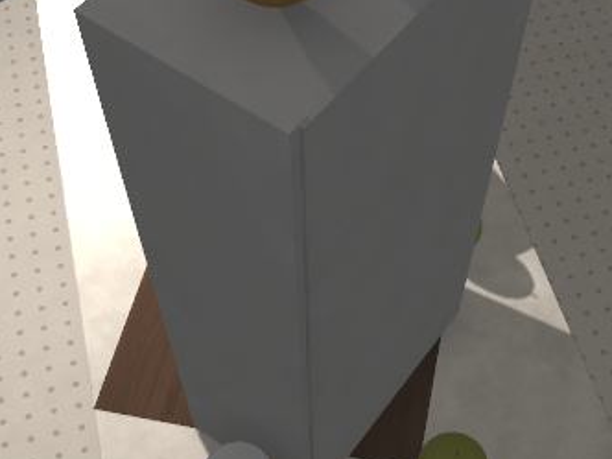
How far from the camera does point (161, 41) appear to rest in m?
0.57

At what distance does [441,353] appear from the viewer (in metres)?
1.12

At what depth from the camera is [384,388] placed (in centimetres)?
102.7

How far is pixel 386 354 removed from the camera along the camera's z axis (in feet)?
3.14

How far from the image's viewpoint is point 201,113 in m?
0.57

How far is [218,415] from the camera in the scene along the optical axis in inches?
38.95

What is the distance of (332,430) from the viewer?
930mm

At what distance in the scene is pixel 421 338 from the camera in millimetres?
1055

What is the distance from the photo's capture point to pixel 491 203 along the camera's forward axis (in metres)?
1.25
